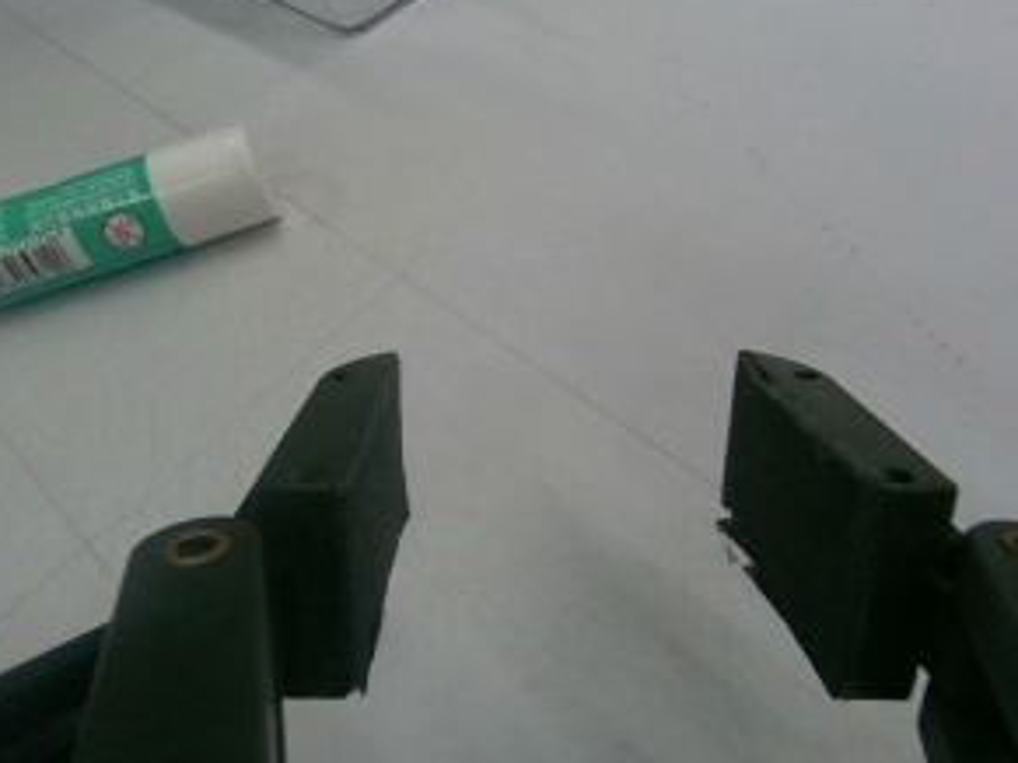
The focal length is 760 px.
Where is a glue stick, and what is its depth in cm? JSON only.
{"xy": [120, 215], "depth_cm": 18.6}
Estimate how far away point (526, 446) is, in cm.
16.0
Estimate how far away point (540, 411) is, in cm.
16.5
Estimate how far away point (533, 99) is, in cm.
22.4
